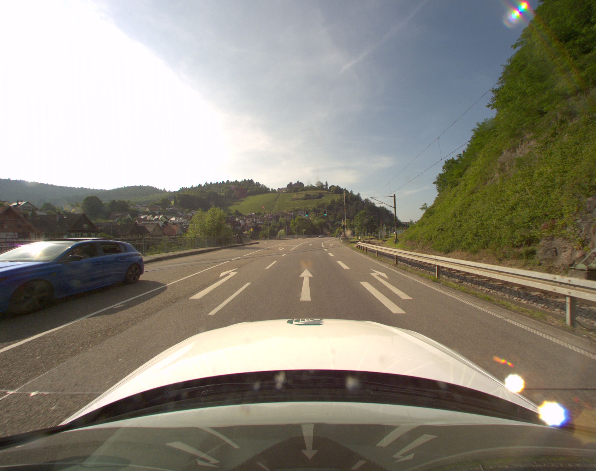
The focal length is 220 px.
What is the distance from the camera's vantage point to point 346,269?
1013cm

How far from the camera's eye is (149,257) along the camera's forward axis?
7927 mm

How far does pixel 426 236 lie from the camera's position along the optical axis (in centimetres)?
2232

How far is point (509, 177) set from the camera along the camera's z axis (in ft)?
54.9

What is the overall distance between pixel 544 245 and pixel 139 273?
16829 millimetres

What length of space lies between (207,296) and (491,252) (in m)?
15.1

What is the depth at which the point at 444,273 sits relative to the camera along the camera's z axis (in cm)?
895

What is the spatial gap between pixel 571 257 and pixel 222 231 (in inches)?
1107

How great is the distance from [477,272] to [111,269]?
9862 mm

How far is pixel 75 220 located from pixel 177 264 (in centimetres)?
8104

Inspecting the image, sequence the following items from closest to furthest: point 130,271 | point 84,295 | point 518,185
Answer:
point 84,295 → point 130,271 → point 518,185

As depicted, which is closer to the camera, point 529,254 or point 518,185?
point 529,254

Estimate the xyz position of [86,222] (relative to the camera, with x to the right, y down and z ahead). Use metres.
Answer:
(-67.01, -3.73, 69.34)

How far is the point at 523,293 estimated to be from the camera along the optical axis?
5609 millimetres

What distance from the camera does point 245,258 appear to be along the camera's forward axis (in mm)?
15376

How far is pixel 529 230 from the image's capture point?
11230 millimetres

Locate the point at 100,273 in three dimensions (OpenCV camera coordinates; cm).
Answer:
(-531, 101, 586)

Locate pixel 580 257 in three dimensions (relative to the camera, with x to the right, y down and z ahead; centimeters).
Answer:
(1080, 90, 865)

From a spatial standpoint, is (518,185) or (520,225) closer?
(520,225)

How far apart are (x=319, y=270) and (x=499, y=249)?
34.6ft

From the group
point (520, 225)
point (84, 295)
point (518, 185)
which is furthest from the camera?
point (518, 185)

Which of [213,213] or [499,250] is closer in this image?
[499,250]

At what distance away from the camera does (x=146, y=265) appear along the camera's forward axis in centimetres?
771
